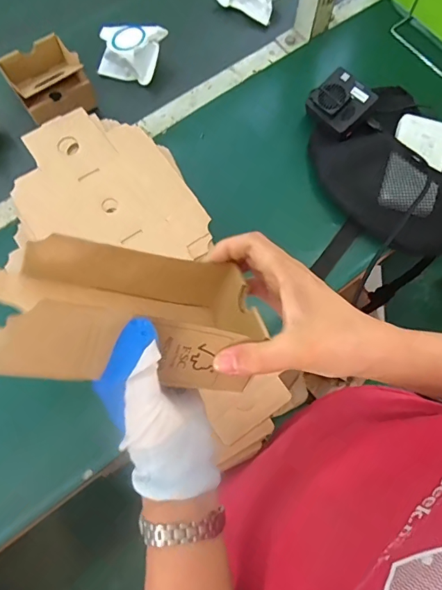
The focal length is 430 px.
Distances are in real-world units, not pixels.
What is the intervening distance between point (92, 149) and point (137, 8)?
39.3cm

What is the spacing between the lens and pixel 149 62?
0.670 metres

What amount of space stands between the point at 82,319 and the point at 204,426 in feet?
0.413

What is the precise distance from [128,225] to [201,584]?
38.2cm

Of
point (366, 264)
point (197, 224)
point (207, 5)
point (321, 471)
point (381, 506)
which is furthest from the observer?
point (207, 5)

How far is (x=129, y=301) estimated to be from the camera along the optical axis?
1.114 feet

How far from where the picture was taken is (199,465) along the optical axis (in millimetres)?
295

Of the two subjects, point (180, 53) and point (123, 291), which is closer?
point (123, 291)

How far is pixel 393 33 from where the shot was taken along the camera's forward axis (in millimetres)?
716

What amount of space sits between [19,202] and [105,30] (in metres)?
0.341

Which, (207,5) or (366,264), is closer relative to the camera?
(366,264)

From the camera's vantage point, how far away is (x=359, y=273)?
59.2cm

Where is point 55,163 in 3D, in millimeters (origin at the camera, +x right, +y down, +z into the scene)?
(-216, -172, 555)

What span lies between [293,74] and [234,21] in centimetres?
15.1

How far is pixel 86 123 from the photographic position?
1.897 ft

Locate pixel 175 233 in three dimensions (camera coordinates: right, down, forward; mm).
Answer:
(-56, -75, 522)

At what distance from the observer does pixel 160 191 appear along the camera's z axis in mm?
541

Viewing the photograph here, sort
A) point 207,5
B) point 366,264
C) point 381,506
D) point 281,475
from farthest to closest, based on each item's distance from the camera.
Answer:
point 207,5 → point 366,264 → point 281,475 → point 381,506

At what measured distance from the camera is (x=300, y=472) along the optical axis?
0.316 m

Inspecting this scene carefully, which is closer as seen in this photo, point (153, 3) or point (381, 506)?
point (381, 506)

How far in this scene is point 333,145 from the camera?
0.609 meters

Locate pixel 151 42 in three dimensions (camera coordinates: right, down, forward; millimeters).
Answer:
(-109, -395, 664)

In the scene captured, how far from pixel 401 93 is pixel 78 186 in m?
0.493
